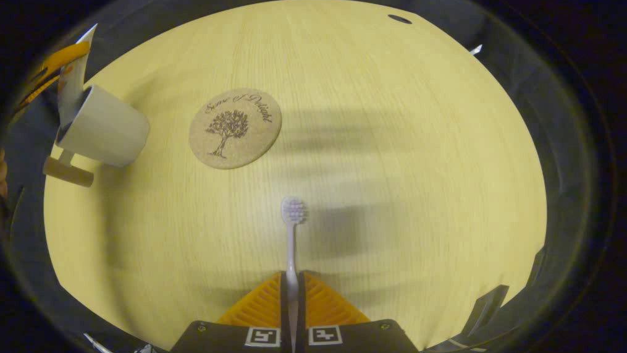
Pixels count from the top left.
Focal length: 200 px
| the spot at pixel x=238, y=246 depth from viewpoint | 11 inches. |
| the round cork coaster at x=235, y=128 depth from viewpoint | 12 inches. |
| the spot at pixel x=416, y=62 depth from viewpoint | 15 inches. |
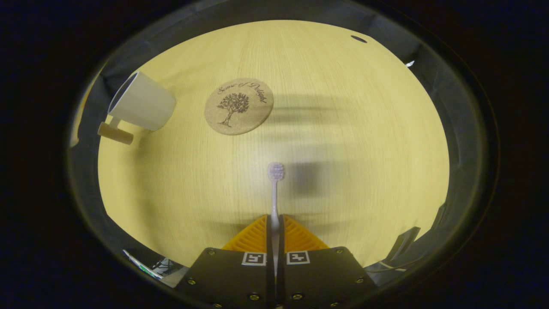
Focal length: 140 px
| the spot at pixel x=387, y=206 depth from viewpoint | 10 inches. |
| the table at x=343, y=128 depth from viewpoint | 11 inches. |
| the spot at pixel x=209, y=164 depth from viewpoint | 11 inches. |
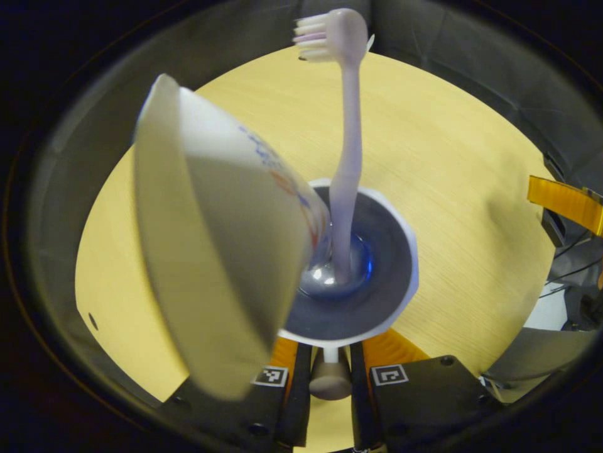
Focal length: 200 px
| the pale wooden desk at x=443, y=163 depth from viewpoint | 9 inches. |
| the spot at pixel x=376, y=157 depth from viewpoint | 10 inches. |
| the spot at pixel x=313, y=124 depth from viewpoint | 11 inches. |
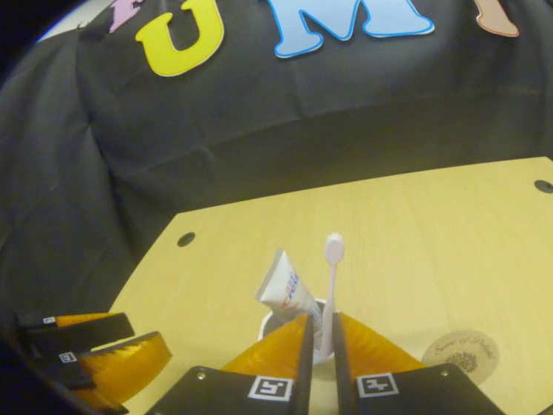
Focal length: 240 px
| the spot at pixel x=457, y=115 depth from viewpoint | 15 inches. |
| the spot at pixel x=180, y=80 depth from viewpoint | 20 inches. |
| the spot at pixel x=257, y=59 depth from viewpoint | 17 inches. |
